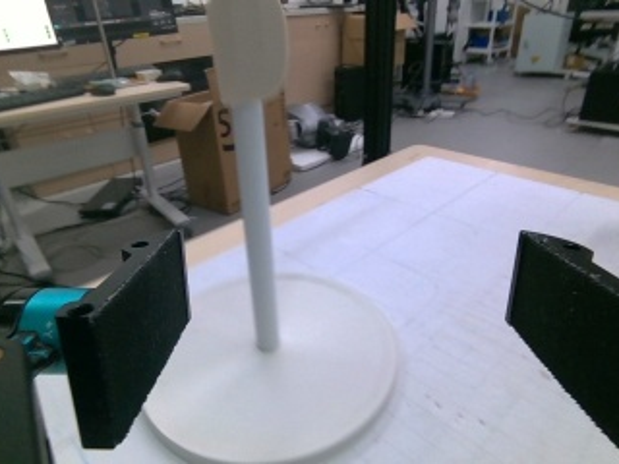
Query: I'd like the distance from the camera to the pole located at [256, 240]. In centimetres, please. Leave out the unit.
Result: 29.4
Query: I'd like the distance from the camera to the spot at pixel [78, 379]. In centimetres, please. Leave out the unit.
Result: 6.6
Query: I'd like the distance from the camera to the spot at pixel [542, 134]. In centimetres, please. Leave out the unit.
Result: 295.0
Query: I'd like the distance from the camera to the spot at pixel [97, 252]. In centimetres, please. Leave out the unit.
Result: 177.0
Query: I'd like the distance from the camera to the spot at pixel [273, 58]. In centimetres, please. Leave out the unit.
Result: 24.8
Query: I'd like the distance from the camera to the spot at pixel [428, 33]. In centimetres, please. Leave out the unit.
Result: 351.4
